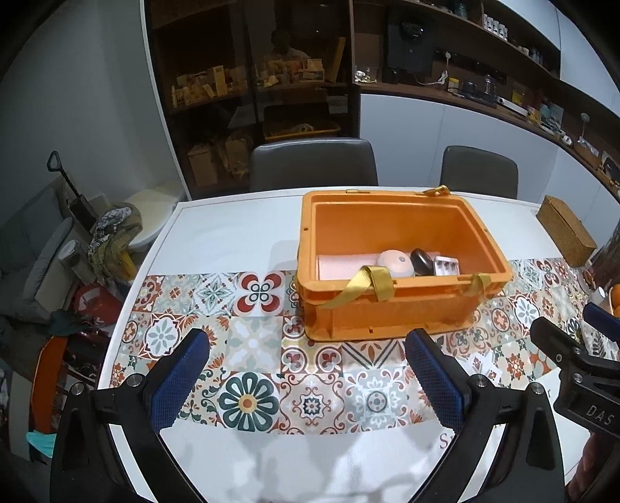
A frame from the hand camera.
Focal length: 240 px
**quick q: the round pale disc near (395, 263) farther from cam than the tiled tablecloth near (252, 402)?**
Yes.

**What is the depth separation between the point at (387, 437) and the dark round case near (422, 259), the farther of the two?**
About 13.5 cm.

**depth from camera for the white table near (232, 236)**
About 53.6 cm.

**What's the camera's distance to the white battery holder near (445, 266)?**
About 37.0 cm.

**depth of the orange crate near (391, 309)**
About 30.1 cm.

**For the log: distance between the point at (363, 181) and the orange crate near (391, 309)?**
About 49.7 cm.

